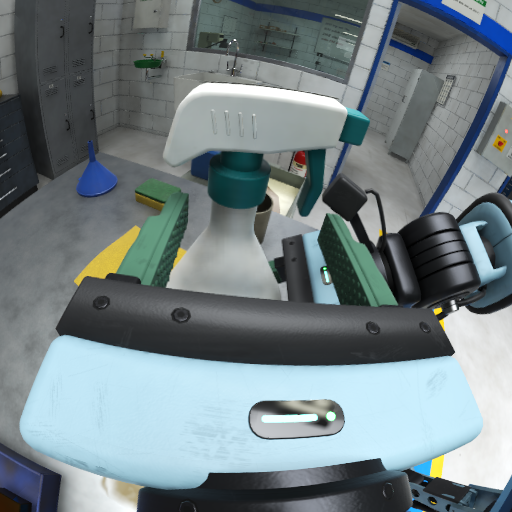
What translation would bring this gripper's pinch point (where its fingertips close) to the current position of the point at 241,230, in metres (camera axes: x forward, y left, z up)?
(0.001, 0.009, -0.008)

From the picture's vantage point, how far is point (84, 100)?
1.76 m

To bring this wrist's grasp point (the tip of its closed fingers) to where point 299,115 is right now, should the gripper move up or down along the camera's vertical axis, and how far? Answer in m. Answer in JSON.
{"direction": "up", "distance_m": 0.039}

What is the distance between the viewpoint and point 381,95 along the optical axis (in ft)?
14.93

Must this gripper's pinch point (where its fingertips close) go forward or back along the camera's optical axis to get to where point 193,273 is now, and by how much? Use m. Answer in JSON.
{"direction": "forward", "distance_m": 0.024}

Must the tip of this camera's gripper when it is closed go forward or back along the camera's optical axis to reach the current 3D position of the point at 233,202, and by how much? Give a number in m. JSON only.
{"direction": "back", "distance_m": 0.019}

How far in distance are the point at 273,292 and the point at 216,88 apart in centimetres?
14.9

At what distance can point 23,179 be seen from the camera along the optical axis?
1.51 metres

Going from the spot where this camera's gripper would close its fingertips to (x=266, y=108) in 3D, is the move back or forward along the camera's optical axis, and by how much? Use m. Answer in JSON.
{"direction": "back", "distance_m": 0.050}

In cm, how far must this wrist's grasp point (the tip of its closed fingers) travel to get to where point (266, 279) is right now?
5.5

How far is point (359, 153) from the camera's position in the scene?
3.63m

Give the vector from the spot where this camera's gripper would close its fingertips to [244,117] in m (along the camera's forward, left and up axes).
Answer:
(-0.047, 0.005, 0.038)

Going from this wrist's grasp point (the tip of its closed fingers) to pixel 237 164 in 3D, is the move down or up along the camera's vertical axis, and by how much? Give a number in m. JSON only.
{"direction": "up", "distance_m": 0.022}

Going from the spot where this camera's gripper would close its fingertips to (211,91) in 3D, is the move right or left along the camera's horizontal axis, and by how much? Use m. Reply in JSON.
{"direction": "left", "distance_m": 0.019}

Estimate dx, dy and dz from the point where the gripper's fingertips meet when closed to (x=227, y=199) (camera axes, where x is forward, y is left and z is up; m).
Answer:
(-0.019, 0.015, 0.006)

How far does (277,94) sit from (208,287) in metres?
0.13

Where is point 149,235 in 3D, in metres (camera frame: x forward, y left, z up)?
(0.102, 0.044, 0.008)

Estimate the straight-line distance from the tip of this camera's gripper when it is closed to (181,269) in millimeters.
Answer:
71

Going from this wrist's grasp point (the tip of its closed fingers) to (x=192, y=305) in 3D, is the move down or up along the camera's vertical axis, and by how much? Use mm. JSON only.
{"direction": "down", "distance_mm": 35}

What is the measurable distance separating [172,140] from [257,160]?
0.139 ft
